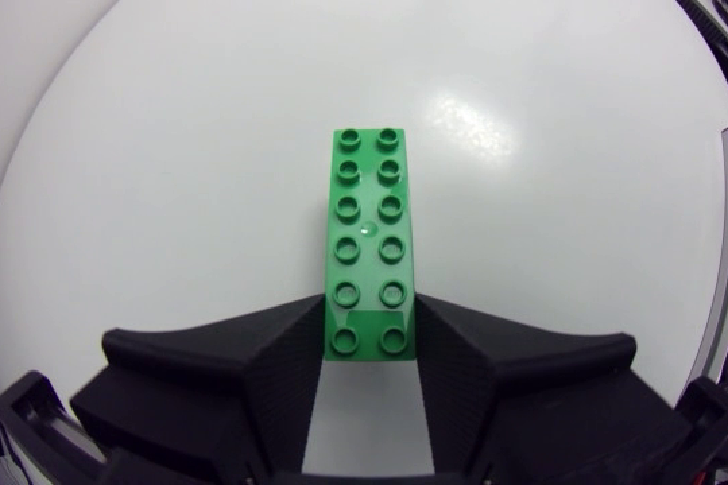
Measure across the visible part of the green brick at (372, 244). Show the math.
Actual span ~ 3.0 cm
Edges: (326, 244), (411, 244)
Apparent span = 411 - 326 = 85 px
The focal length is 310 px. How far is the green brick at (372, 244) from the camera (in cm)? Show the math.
Depth = focal length * actual span / apparent span = 310 * 3.0 / 85 = 10.9 cm
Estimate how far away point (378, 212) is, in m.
0.111
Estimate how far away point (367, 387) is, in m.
0.147
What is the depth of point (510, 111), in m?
0.179
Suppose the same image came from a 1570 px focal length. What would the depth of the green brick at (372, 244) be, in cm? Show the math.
Depth = focal length * actual span / apparent span = 1570 * 3.0 / 85 = 55.4 cm
